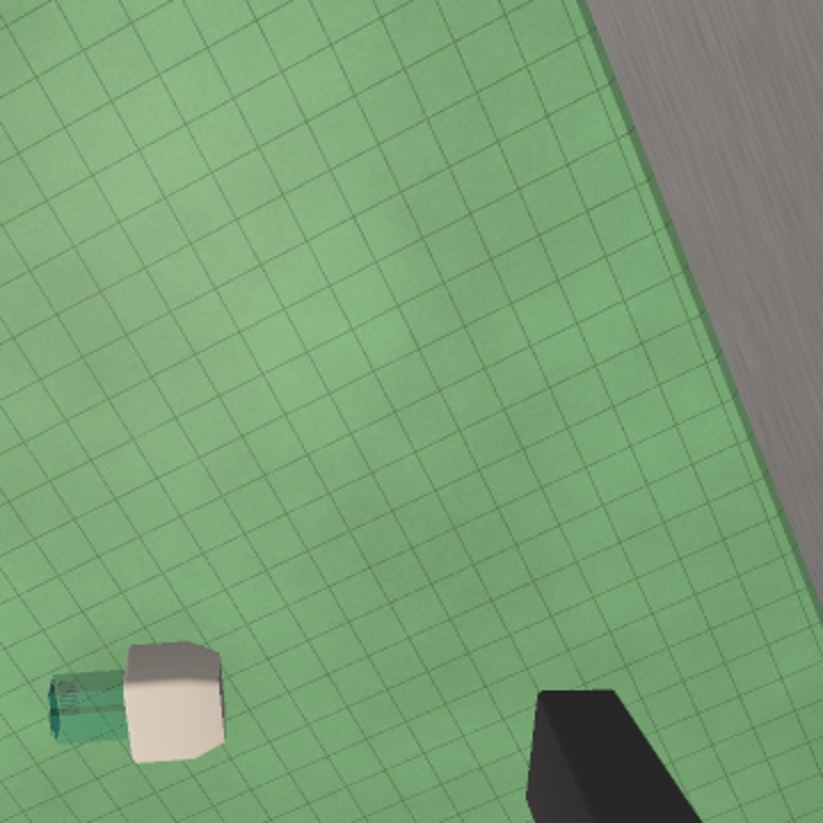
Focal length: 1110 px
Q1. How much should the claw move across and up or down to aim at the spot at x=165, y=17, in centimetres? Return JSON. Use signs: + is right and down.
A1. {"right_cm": -0.9, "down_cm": -6.9}

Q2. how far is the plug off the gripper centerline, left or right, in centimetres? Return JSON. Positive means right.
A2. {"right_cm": -1.6}

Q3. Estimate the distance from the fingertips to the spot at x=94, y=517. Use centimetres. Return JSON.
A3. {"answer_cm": 10.0}

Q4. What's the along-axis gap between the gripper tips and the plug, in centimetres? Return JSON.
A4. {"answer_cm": 7.9}

